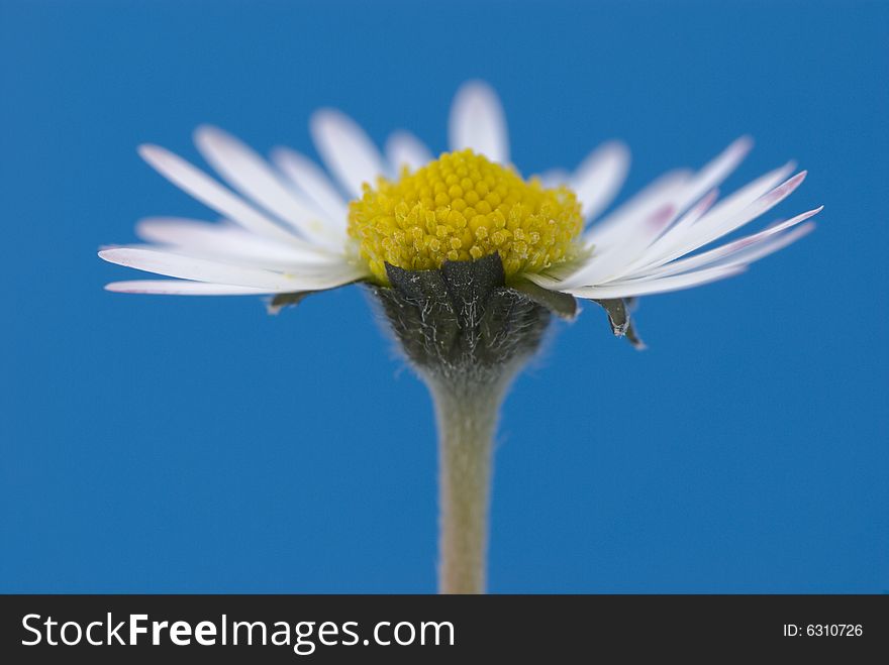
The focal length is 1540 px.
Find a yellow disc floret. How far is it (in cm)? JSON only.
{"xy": [464, 217], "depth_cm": 4.8}
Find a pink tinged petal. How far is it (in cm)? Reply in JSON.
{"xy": [228, 271], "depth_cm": 4.7}
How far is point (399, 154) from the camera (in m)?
0.064
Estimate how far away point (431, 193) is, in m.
0.049
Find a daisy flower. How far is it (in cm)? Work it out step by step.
Location: (453, 258)
Edge pixels: (104, 248), (811, 228)
Size in pixels = √((811 − 104)² + (248 − 228)²) = 707 px
True size ≈ 2.3 cm
Depth = focal length × true size / size in pixels = 1540 × 2.3 / 707 = 5.0 cm
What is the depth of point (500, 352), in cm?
4.9
